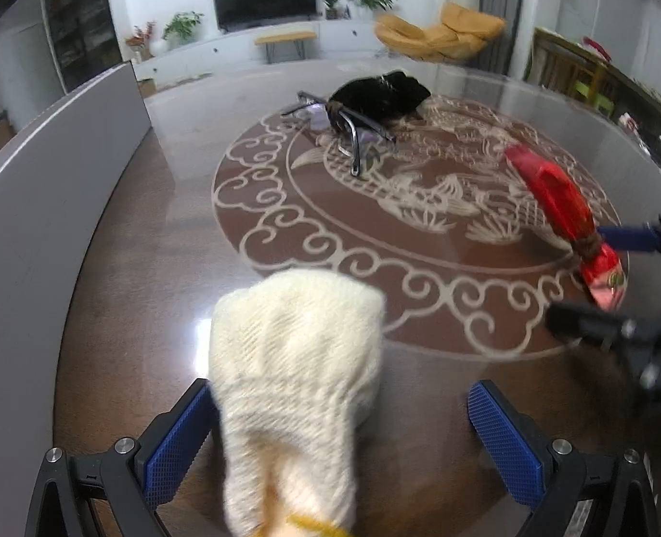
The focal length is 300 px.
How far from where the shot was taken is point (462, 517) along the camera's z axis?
0.249ft

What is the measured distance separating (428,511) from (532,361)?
8.5cm

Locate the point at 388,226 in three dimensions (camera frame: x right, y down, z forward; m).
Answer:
(0.033, -0.024, 0.166)

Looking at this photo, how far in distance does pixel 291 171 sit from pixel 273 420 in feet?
0.566

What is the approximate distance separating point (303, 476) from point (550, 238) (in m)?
0.202

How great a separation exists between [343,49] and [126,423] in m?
2.899

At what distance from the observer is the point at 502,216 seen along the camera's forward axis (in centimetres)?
17.3

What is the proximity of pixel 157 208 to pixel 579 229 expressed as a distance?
277 millimetres

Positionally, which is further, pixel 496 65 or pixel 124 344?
pixel 496 65

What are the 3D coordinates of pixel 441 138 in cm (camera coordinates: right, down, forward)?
(9.7, -11.9, 23.6)

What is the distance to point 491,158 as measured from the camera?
0.219 m

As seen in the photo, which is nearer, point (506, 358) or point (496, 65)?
point (506, 358)

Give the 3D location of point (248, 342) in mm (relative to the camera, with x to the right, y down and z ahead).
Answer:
(-24, 21, 80)

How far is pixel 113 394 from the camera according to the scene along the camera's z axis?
4.29 inches

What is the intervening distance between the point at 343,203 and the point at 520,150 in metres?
0.111

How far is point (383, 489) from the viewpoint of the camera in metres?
0.087

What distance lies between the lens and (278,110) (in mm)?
278

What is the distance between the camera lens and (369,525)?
7.8 centimetres

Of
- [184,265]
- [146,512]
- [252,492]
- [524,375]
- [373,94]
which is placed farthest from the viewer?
[373,94]

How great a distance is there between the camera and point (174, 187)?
20.4 cm

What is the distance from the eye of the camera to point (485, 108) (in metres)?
0.301

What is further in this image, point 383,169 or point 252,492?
point 383,169

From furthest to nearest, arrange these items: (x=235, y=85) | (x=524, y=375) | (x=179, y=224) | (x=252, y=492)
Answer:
(x=235, y=85), (x=179, y=224), (x=524, y=375), (x=252, y=492)
